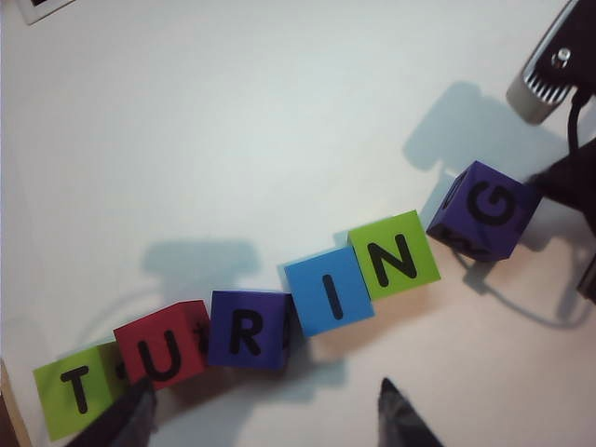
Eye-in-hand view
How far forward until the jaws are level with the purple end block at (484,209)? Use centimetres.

19.0

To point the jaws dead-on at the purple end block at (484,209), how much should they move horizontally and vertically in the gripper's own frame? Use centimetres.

right 12.7, down 5.0

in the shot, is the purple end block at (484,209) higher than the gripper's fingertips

yes

